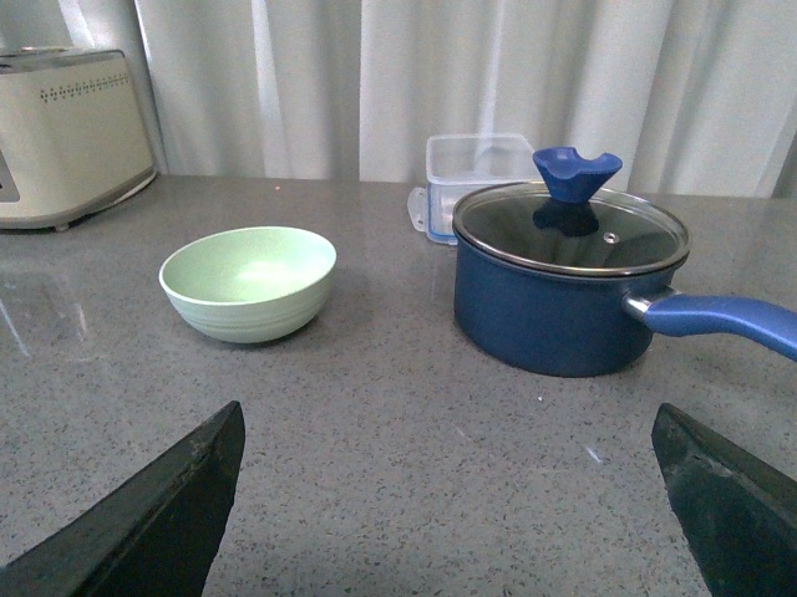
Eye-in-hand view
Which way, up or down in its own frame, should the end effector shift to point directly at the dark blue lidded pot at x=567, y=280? Down.
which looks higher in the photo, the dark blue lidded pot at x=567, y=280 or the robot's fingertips The dark blue lidded pot at x=567, y=280.
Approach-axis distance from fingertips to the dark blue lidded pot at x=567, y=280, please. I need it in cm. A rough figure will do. 20 cm.
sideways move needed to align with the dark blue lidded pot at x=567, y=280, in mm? 95 mm to the right.
